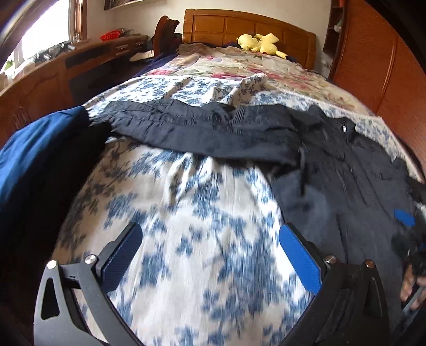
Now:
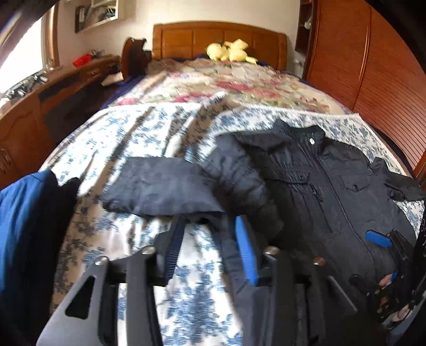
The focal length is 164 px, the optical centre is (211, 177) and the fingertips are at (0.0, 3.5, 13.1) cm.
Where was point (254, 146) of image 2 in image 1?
[298, 120]
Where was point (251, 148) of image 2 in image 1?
[294, 120]
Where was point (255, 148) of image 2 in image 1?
[299, 121]
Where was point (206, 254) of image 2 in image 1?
[263, 207]
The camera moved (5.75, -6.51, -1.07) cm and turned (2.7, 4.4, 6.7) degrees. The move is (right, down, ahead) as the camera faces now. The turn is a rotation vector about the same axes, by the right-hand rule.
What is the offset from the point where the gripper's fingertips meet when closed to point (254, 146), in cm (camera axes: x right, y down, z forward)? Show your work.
Match in image 1: (298, 120)
Lens distortion: too large to triangulate
Depth ≈ 34.4 cm
Right of the camera ≈ 9.4 cm
Down from the camera ≈ -6.6 cm
Offset = (right, down, depth) - fingertips = (9.4, -6.6, 34.4) - (0.0, 3.5, 13.1) = (9.4, -10.1, 21.3) cm
Between the fingers? no
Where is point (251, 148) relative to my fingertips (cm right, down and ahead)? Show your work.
Match in image 1: (294, 120)
Lens distortion: too large to triangulate
Depth ≈ 34.2 cm
Right of the camera ≈ 8.6 cm
Down from the camera ≈ -6.2 cm
Offset = (right, down, depth) - fingertips = (8.6, -6.2, 34.2) - (0.0, 3.5, 13.1) = (8.6, -9.7, 21.1) cm
Between the fingers? no
